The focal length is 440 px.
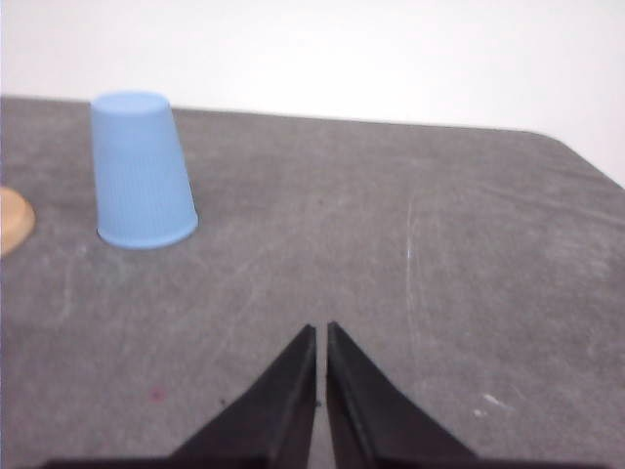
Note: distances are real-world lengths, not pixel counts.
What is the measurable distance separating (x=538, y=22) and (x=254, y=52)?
1.356 feet

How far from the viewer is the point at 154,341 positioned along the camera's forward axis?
28.1 centimetres

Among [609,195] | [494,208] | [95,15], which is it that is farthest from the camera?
[95,15]

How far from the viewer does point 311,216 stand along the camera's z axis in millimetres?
431

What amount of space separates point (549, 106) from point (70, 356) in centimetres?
72.3

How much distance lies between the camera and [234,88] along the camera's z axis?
27.00 inches

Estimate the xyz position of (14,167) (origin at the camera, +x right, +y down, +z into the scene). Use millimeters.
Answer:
(-330, -71, 477)

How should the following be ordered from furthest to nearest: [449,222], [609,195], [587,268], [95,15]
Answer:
[95,15], [609,195], [449,222], [587,268]

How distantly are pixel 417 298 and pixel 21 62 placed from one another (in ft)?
2.265

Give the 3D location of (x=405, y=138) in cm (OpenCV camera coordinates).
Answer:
(12.5, -14.0, 65.1)

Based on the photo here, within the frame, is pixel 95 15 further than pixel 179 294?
Yes

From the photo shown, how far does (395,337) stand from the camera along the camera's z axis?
0.299 m

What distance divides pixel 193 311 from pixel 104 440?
0.099 m

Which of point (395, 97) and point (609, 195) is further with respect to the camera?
point (395, 97)

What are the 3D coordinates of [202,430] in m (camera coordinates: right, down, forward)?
(-0.020, 0.033, 0.075)

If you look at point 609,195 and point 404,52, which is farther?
point 404,52

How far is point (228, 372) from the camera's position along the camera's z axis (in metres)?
0.264

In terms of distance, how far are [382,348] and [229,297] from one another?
115 mm

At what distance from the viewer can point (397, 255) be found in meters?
0.385

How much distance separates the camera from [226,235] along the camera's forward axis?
0.391m

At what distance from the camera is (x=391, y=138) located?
646mm

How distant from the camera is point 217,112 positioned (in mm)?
686

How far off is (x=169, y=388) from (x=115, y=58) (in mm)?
583
